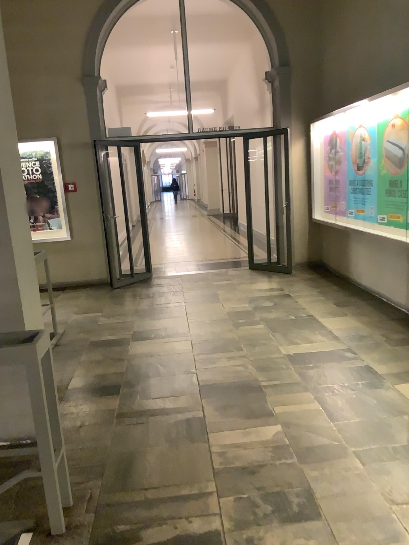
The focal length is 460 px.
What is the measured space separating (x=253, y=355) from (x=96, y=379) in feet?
4.27

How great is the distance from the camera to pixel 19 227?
104 inches

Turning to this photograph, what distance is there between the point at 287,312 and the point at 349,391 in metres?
1.85

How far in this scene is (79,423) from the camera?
292 centimetres

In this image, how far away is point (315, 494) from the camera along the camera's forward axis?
2.15m

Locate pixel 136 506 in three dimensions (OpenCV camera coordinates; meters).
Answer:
(-0.32, 1.14, 2.15)

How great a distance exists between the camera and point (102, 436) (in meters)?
2.76

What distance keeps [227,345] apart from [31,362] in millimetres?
2327

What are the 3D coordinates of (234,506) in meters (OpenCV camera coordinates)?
(0.14, 1.11, 2.11)

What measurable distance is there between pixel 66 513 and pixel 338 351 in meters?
2.49

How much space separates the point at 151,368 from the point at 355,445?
175 cm

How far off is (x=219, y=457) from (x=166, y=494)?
0.38 m

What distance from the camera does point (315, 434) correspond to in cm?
263

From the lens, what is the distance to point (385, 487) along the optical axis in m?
2.16

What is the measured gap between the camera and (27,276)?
265cm

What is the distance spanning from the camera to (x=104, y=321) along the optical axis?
4.96 meters

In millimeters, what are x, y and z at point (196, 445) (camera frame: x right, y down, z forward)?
(-44, 1028, 2621)

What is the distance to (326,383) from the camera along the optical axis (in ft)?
10.7
